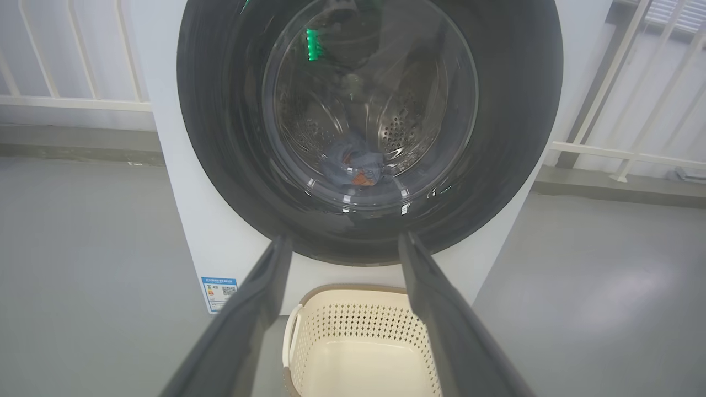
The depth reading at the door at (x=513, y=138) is 37 cm.
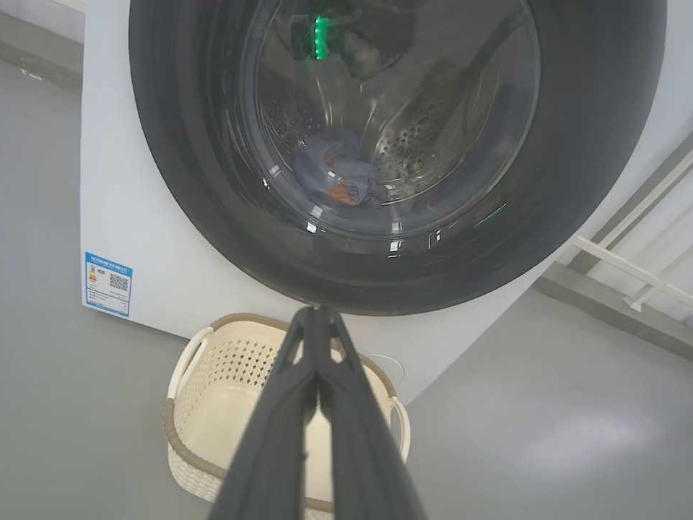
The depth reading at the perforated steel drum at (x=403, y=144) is 40 cm.
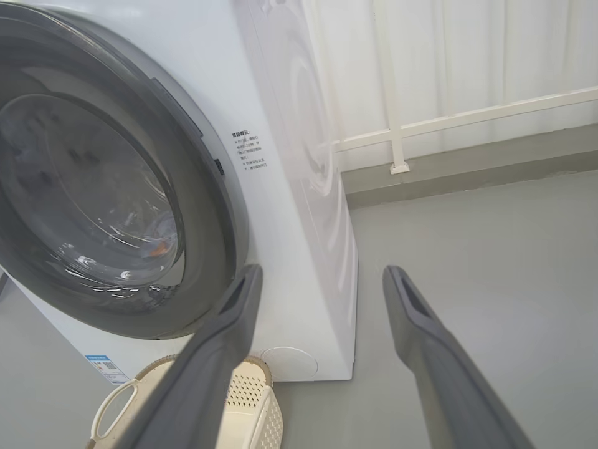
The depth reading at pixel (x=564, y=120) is 119 cm.
